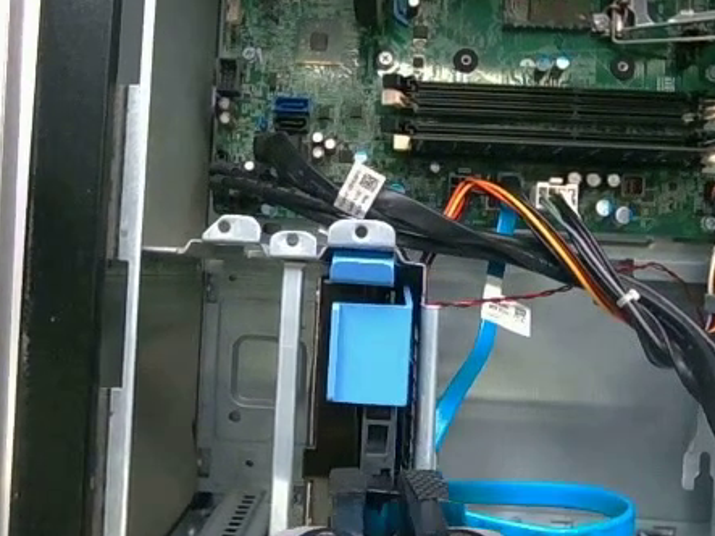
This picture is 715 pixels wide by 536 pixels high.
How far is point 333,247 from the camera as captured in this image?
0.554ft

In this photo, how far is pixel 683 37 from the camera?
0.291 m

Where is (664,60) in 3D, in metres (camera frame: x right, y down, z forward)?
(0.146, -0.099, 0.304)

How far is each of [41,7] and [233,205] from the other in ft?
0.517

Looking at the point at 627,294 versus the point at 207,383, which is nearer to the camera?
the point at 627,294

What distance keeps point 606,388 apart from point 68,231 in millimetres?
268

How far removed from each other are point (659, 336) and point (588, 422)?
9.3 centimetres

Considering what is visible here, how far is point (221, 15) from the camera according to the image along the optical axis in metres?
0.308

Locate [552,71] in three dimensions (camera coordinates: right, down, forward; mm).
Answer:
(93, -93, 303)

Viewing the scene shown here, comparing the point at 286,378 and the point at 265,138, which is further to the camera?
the point at 265,138

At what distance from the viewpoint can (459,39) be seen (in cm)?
30.7

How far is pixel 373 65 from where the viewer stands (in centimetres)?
30.8

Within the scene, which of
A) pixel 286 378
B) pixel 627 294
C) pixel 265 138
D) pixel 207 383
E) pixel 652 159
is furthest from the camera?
pixel 207 383

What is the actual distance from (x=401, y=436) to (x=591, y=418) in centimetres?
18.4

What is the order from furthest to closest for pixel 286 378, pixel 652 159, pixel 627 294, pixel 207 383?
pixel 207 383
pixel 652 159
pixel 627 294
pixel 286 378

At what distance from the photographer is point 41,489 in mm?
153

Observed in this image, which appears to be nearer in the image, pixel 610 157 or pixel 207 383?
pixel 610 157

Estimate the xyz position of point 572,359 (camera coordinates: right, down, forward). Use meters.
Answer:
(0.107, 0.046, 0.325)

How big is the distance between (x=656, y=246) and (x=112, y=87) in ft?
0.857

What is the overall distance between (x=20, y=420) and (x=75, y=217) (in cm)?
5.1

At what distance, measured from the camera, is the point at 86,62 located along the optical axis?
0.500 ft

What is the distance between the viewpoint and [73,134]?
15.3 cm

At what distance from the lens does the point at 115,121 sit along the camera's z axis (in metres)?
0.156
